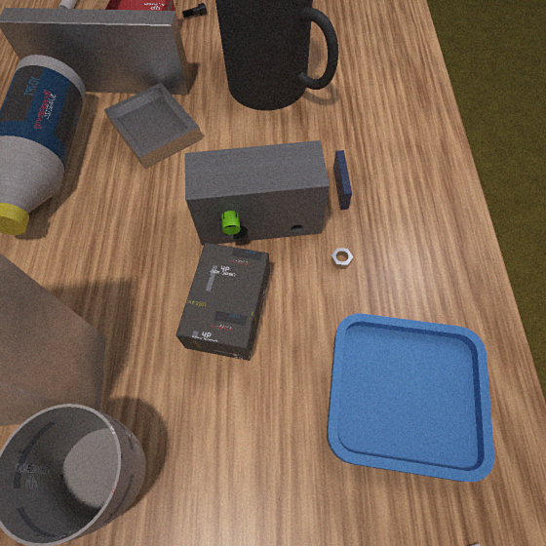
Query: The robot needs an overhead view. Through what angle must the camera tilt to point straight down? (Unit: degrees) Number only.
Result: 26
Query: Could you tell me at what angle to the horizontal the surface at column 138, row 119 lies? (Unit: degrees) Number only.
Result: 0
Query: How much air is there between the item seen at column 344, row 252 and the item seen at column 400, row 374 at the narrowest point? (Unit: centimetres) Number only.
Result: 4.6
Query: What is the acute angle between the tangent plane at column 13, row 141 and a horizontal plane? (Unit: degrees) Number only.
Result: 13
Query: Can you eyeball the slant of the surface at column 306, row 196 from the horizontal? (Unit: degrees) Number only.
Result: 90
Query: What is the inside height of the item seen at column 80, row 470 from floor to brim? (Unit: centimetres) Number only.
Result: 6.5
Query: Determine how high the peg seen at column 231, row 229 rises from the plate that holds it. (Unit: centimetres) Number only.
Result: 1.4
